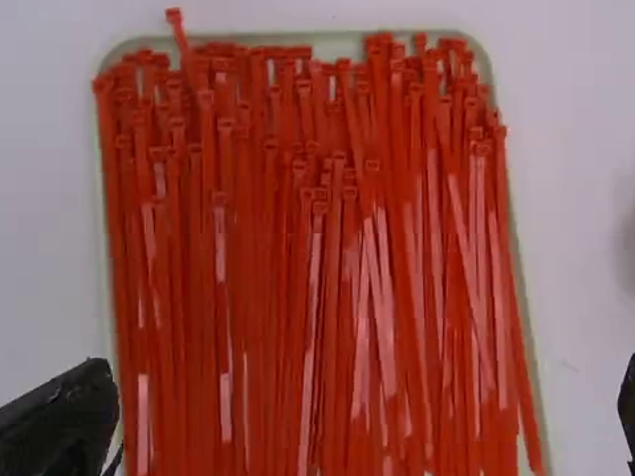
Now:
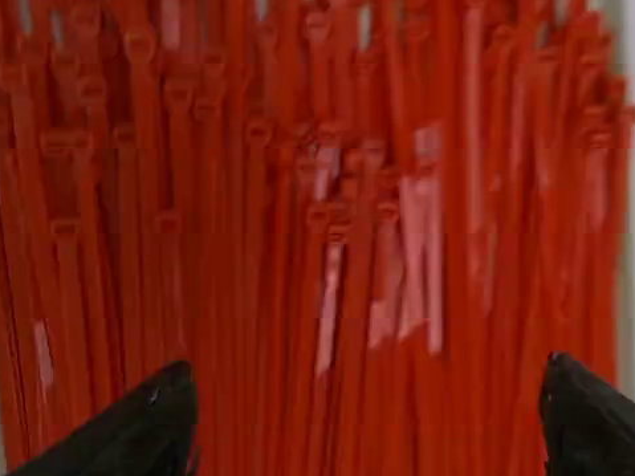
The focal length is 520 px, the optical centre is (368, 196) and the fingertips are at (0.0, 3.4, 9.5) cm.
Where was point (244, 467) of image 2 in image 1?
[264, 350]
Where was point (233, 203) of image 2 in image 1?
[256, 187]
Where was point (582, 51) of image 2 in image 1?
[466, 95]
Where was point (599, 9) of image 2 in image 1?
[477, 72]
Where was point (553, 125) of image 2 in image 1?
[452, 140]
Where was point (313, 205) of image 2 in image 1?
[304, 188]
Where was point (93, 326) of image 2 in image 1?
[173, 259]
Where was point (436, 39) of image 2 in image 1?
[375, 92]
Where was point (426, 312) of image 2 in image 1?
[378, 253]
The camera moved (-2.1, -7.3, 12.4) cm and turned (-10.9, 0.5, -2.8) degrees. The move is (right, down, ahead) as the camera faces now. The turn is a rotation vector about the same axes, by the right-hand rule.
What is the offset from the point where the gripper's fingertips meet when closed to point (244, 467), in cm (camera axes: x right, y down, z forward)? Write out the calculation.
Match in image 1: (264, 350)
Lens distortion: small
Corrected for the turn = (264, 350) rotated by (10.9, -0.5, 2.8) degrees = (258, 242)
Disparity in y = 242 − 467 = -225 px
Pixels from centre = 242 − 196 = 46 px
Depth = (focal length × move down − pixels from centre × move ahead) ÷ disparity = (520 × (-7.3) − 46 × 12.4) ÷ (-225) = (-3796 − 570.4) ÷ (-225) = -4366.4 ÷ (-225) = 19.4 cm
Right of the camera = (x − centre x) × depth ÷ focal length = (244 − 368) × 19.4 ÷ 520 = -4.6 cm
Down from the camera = (y − centre y) × depth ÷ focal length = (467 − 196) × 19.4 ÷ 520 = 10.1 cm
From the fingertips = (right, down, depth) − fingertips = (-4.6, 10.1, 19.4) − (0.0, 3.4, 9.5) = (-4.6, 6.7, 9.9) cm
Between the fingers? no
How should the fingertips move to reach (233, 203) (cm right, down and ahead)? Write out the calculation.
Match in image 1: (256, 187)
Lens distortion: small
Corrected for the turn = (256, 187) rotated by (10.9, -0.5, 2.8) degrees = (252, 81)
Disparity in y = 81 − 203 = -122 px
Pixels from centre = 81 − 196 = -115 px
Depth = (focal length × move down − pixels from centre × move ahead) ÷ disparity = (520 × (-7.3) − (-115) × 12.4) ÷ (-122) = (-3796 − (-1426)) ÷ (-122) = -2370 ÷ (-122) = 19.4 cm
Right of the camera = (x − centre x) × depth ÷ focal length = (233 − 368) × 19.4 ÷ 520 = -5.0 cm
Down from the camera = (y − centre y) × depth ÷ focal length = (203 − 196) × 19.4 ÷ 520 = 0.3 cm
From the fingertips = (right, down, depth) − fingertips = (-5.0, 0.3, 19.4) − (0.0, 3.4, 9.5) = (-5.0, -3.1, 9.9) cm
Between the fingers? no
